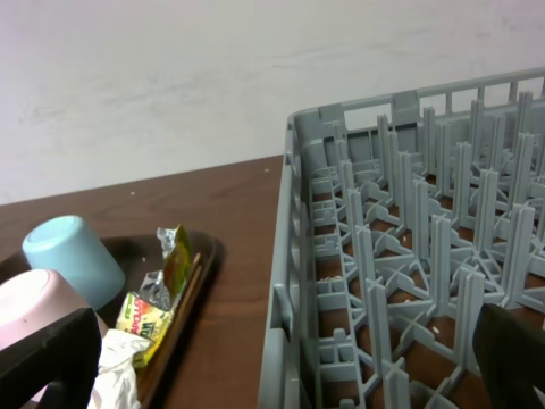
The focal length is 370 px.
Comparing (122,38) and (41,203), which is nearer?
(122,38)

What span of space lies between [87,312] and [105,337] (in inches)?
9.09

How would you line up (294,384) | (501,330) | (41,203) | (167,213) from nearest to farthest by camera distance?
1. (501,330)
2. (294,384)
3. (167,213)
4. (41,203)

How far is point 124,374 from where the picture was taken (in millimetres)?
266

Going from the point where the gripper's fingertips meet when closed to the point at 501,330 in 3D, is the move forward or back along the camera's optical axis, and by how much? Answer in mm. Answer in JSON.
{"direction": "back", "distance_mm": 18}

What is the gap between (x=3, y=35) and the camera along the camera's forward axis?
1.804 feet

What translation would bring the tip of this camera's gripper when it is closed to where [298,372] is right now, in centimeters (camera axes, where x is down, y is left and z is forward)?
(5.2, -1.0, 9.5)

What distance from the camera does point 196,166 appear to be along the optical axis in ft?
2.081

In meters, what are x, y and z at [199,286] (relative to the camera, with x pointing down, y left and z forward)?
(0.079, 0.070, 0.359)

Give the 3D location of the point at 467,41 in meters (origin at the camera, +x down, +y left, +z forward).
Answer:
(-0.233, -0.278, 0.510)

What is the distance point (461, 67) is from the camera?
0.528 meters

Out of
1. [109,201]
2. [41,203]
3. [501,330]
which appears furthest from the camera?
[41,203]

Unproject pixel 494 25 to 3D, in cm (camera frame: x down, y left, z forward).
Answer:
(-25.1, -31.1, 49.8)

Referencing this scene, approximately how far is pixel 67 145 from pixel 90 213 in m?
0.136

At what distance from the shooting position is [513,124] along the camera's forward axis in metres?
0.401

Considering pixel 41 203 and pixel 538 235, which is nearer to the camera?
pixel 538 235

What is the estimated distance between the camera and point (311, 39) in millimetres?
524

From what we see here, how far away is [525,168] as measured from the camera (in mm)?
323

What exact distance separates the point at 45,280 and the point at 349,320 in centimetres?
23.5

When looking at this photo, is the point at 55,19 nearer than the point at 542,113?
No

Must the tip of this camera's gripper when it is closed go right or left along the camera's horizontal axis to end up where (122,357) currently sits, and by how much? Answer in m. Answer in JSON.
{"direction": "left", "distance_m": 0.116}

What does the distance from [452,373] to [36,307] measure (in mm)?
286

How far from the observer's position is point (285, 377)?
16.4 cm

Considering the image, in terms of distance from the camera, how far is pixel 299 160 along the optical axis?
39.8cm

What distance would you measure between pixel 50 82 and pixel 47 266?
0.365m

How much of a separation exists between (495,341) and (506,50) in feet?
1.901

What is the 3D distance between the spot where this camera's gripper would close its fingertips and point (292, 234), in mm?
159
